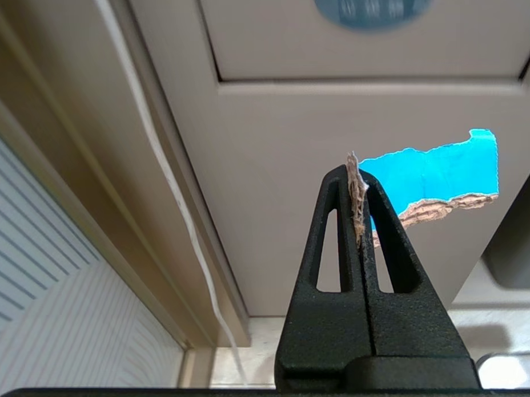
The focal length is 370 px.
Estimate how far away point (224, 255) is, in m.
0.594
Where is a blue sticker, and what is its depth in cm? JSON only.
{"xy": [366, 8], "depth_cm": 30.3}
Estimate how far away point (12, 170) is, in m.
0.296
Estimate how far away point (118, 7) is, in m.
0.277
